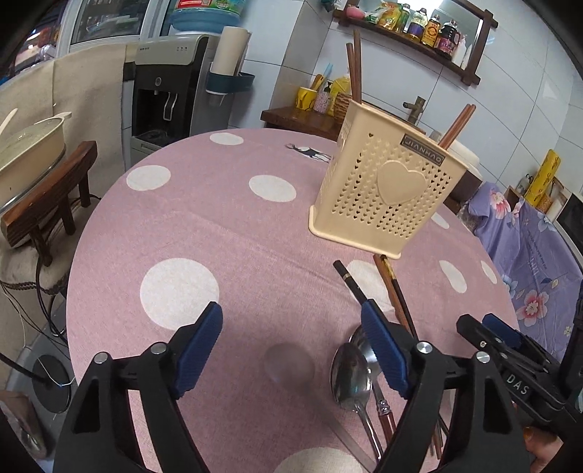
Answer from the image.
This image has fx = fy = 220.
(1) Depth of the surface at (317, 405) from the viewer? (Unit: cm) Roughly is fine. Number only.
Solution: 13
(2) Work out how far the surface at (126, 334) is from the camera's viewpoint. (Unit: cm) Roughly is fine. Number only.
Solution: 12
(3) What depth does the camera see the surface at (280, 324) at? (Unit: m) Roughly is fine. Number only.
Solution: 0.17
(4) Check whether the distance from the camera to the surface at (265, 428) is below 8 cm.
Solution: No.
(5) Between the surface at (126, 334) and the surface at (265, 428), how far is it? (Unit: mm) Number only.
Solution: 119
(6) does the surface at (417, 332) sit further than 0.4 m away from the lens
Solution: No.
